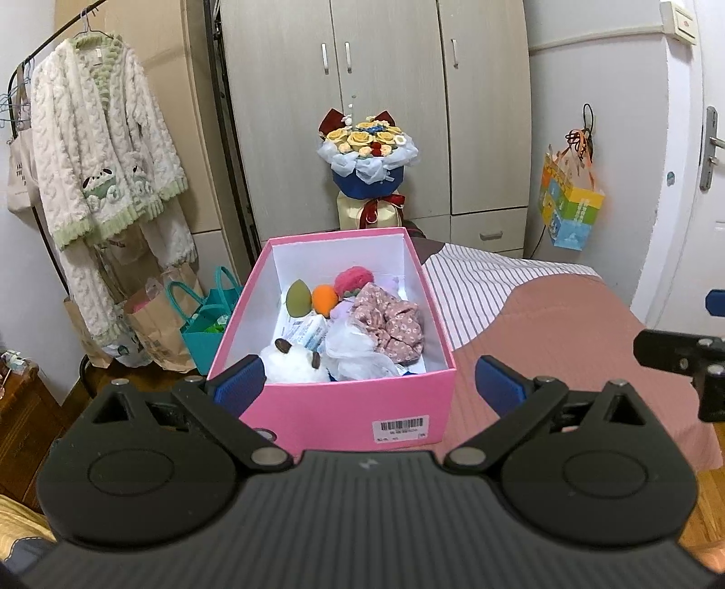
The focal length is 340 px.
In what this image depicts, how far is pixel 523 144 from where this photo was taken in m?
1.108

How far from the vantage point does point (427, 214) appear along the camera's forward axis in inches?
47.76

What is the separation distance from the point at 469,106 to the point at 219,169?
3.150 ft

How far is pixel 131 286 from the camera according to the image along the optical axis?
126.9 centimetres

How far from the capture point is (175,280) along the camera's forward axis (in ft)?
3.584

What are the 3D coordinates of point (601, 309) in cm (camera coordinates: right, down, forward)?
(38.4, 4.8, 45.3)

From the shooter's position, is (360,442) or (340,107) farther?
(340,107)

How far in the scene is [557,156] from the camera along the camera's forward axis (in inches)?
34.52

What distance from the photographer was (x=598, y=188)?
769 mm

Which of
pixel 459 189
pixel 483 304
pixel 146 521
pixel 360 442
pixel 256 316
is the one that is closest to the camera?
pixel 146 521

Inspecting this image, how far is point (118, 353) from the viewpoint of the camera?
1.052m

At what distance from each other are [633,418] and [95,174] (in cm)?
108.2

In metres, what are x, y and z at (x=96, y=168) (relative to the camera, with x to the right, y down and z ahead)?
(-0.752, -0.311, 0.681)

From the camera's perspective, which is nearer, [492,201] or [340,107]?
[340,107]

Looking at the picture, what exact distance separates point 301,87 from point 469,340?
0.920m

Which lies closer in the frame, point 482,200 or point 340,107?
point 340,107

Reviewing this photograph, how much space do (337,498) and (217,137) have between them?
54.36 inches

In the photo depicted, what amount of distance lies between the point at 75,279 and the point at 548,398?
42.52 inches

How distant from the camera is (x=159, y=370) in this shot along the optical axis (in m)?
1.299

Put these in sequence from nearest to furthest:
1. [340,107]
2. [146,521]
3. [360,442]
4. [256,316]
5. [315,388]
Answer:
[146,521], [315,388], [360,442], [256,316], [340,107]

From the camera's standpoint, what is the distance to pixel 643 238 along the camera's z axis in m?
0.627

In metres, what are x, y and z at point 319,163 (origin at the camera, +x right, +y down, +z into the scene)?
(-0.155, -0.385, 1.070)

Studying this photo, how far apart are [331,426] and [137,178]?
102.4 cm
